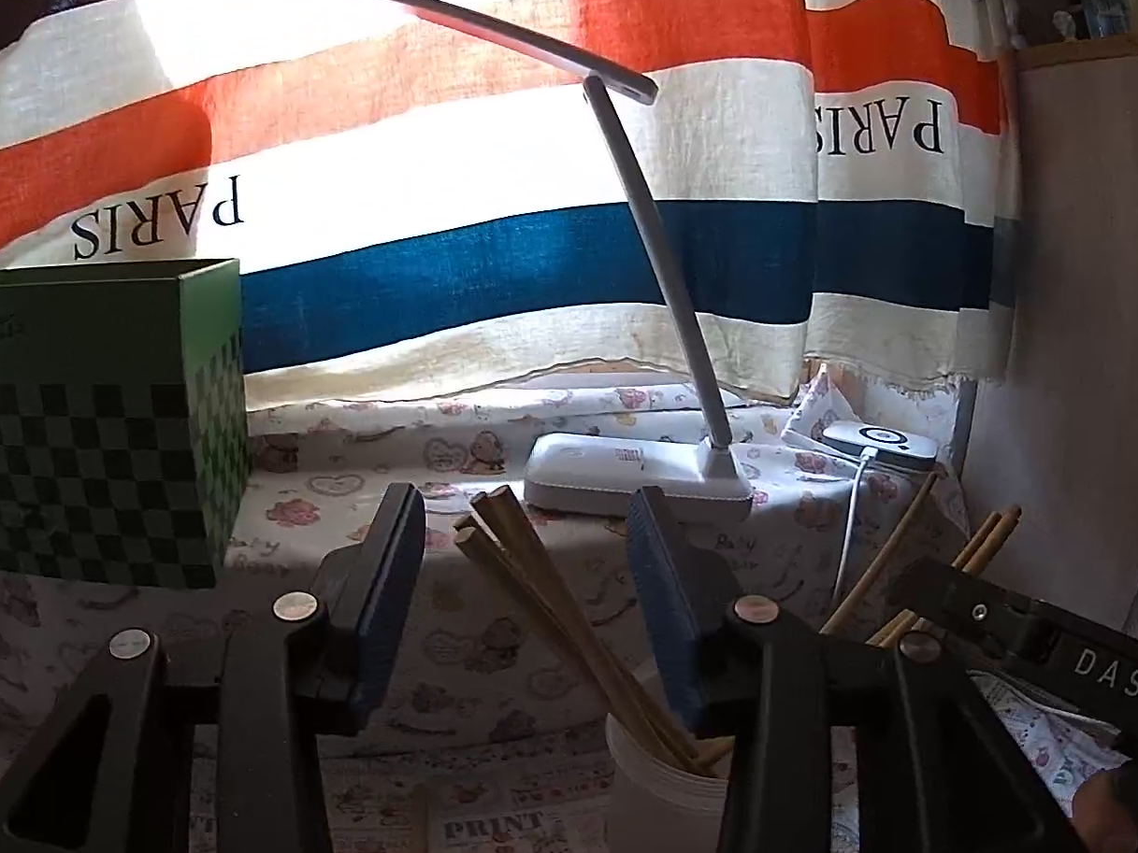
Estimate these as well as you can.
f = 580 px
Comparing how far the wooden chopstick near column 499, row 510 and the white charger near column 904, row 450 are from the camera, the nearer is the wooden chopstick.
